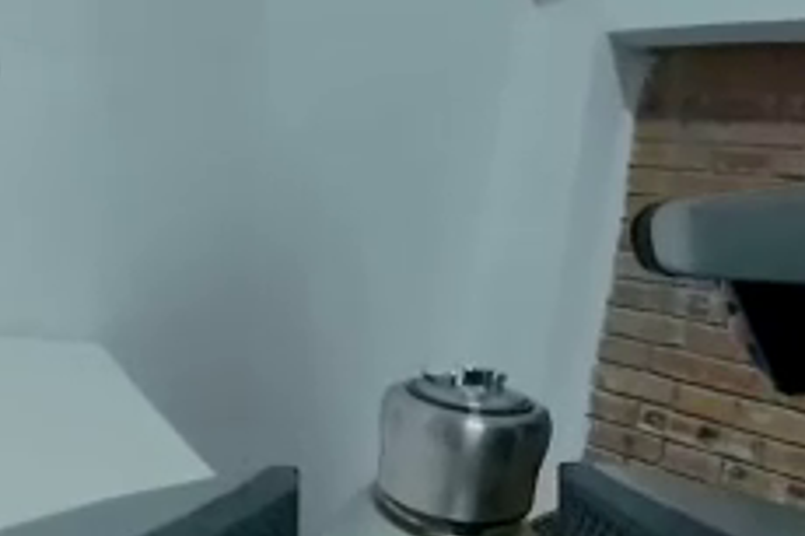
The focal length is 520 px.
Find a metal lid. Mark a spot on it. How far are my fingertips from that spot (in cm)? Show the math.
Where the fingertips would meet: pixel (468, 459), depth ≈ 11.0 cm
Metal lid: pixel (460, 446), depth ≈ 13.8 cm
Forward = object depth − fingertip depth = 13.8 − 11.0 = 2.8 cm
Right of the fingertips ≈ 0.0 cm
Down from the fingertips ≈ 1.0 cm
Distance = √(forward² + right² + down²) = √(2.8² + 0.0² + 1.0²) = 3.0 cm
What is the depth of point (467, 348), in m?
0.95
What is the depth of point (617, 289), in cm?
99.4
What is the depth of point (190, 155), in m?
0.56
